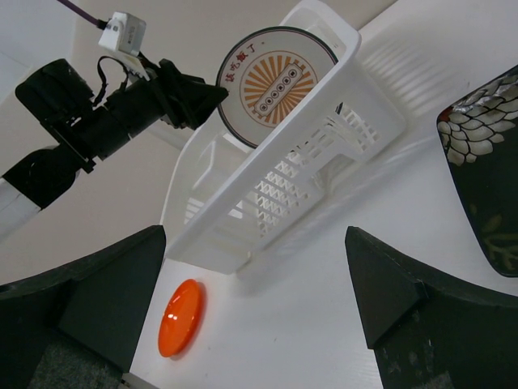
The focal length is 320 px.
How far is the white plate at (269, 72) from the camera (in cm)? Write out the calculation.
Physical size ≈ 17.8 cm
Opposite edges: (223, 120), (307, 32)
Size in the image = √((307 - 223)² + (120 - 32)²) = 122 px
Distance from the camera = focal length · physical size / size in the image = 320 · 17.8 / 122 = 46.7 cm
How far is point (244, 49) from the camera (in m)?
0.455
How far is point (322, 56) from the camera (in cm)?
46.0
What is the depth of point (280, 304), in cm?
43.5
